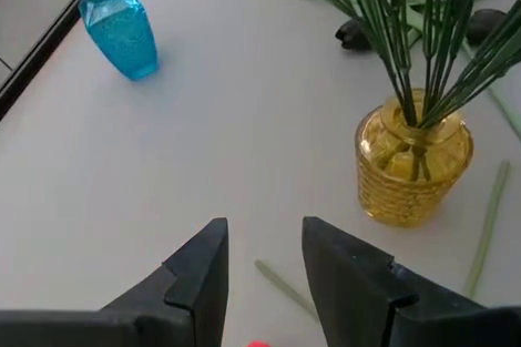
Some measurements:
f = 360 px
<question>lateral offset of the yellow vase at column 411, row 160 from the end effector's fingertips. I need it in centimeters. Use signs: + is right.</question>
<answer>10.7</answer>
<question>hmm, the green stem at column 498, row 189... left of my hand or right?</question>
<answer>right</answer>
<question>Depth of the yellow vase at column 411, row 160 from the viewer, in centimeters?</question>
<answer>23.1</answer>
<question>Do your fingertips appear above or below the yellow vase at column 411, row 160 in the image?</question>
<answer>below</answer>
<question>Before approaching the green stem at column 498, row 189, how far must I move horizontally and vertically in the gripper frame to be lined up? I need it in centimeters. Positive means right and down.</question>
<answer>[20.8, 5.3]</answer>
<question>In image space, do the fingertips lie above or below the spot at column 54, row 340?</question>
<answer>above</answer>
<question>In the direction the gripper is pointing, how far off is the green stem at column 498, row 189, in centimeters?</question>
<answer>17.2</answer>
